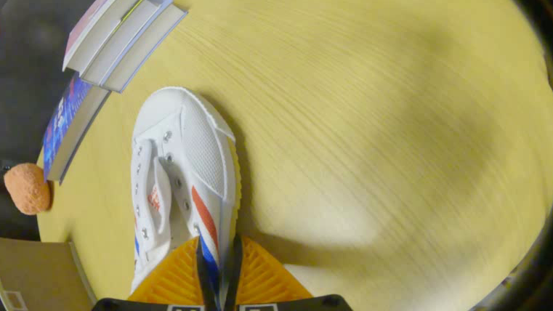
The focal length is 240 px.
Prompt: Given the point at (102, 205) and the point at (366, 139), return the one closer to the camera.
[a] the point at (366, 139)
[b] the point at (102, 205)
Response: a

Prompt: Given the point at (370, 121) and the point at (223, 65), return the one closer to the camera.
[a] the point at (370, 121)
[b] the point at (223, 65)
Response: a

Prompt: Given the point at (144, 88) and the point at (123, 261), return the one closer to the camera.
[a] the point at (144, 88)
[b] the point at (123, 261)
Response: b

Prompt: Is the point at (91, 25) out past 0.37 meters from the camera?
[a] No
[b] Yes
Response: a

